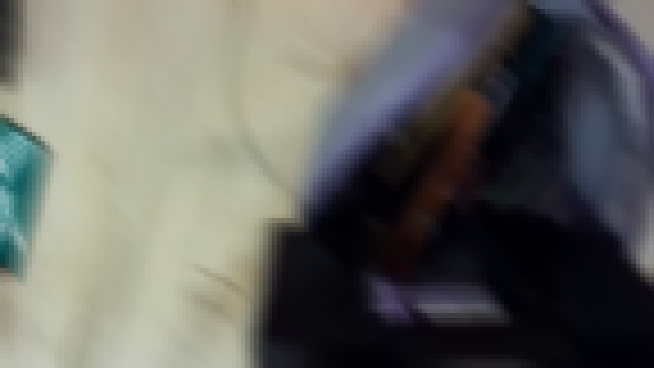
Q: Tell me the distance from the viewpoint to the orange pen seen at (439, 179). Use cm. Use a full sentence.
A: Seen from the camera, the orange pen seen at (439, 179) lies at a depth of 20.7cm.
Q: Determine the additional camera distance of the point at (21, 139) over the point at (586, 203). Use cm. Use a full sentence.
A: The point at (21, 139) is more remote from the camera than the point at (586, 203) by 12.2cm.
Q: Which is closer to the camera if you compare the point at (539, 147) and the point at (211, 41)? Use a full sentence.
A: Comparing the point at (539, 147) and the point at (211, 41), the smaller distance from the camera belongs to the point at (539, 147).
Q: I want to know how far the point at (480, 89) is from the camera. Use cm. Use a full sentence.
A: From the lens, the point at (480, 89) is about 20.4cm away.
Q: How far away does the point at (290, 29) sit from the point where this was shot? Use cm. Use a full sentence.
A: The camera sees the point at (290, 29) at a depth of 22.6cm.
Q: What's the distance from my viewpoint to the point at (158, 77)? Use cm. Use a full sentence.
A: From the viewpoint of this photo, the point at (158, 77) is 25.6cm away.
